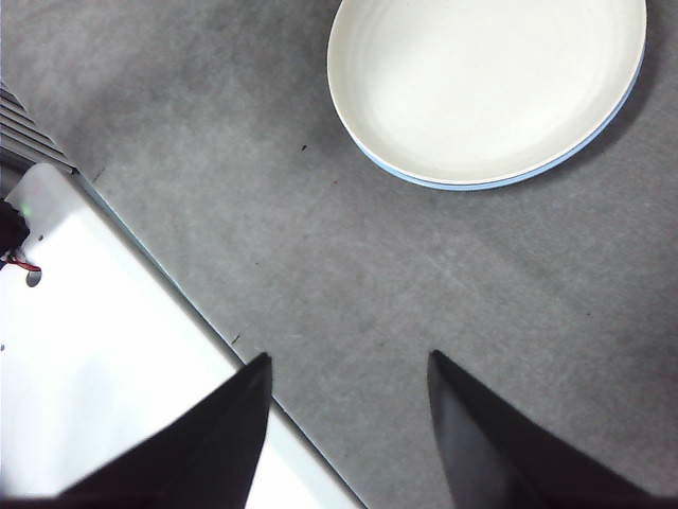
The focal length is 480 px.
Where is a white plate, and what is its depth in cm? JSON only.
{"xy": [482, 86], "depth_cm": 33.1}
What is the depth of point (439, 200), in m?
0.331
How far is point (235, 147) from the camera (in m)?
0.401
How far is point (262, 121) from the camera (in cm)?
39.9
